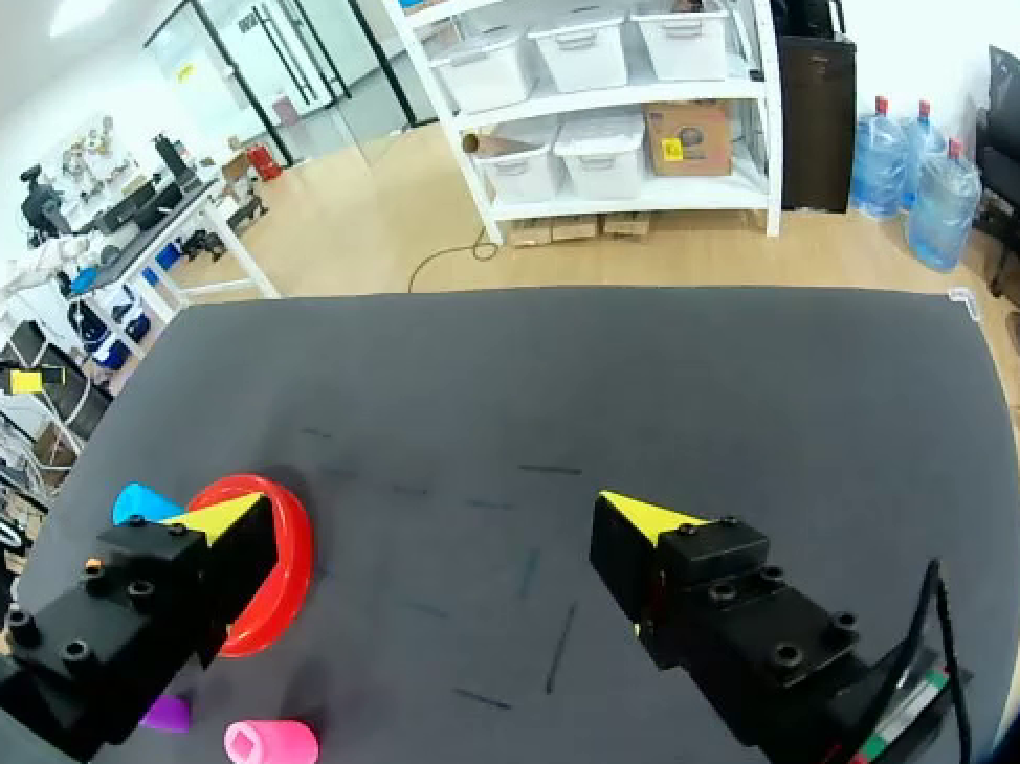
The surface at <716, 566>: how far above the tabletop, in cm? It's 19.0 centimetres up.
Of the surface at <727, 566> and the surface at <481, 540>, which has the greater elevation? It's the surface at <727, 566>.
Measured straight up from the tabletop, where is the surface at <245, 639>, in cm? It's 2.3 centimetres up.
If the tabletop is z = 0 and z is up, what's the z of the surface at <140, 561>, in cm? Its height is 23.2 centimetres.
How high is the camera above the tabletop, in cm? The camera is at 27.5 centimetres.
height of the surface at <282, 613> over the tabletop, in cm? Its height is 1.6 centimetres.
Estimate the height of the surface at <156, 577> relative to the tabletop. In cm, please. It's 22.8 centimetres up.
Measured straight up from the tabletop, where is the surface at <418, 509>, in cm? Its height is 0.0 centimetres.
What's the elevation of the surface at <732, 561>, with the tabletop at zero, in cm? Its height is 18.8 centimetres.
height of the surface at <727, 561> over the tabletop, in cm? Its height is 18.9 centimetres.
